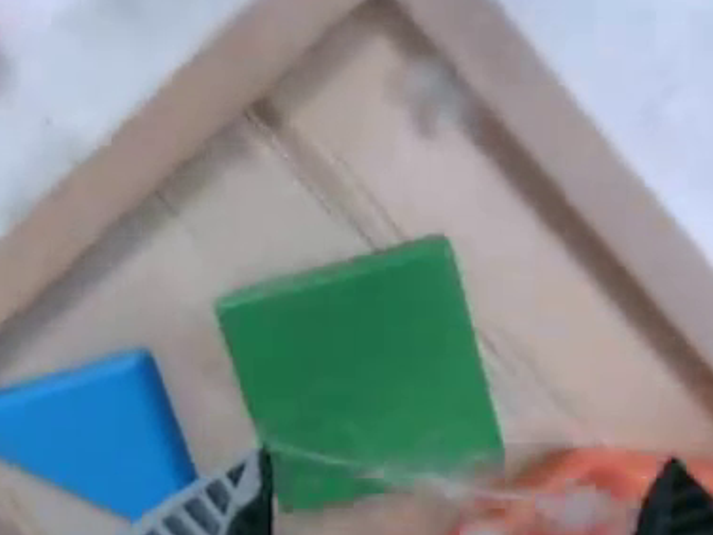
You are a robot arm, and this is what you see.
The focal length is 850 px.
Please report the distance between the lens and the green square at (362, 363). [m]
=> 0.133 metres.
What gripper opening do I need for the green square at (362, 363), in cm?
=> 3.7 centimetres.
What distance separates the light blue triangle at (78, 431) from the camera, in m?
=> 0.137 metres.
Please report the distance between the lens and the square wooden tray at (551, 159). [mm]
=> 127 millimetres.
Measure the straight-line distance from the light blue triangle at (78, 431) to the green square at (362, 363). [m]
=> 0.047 metres.
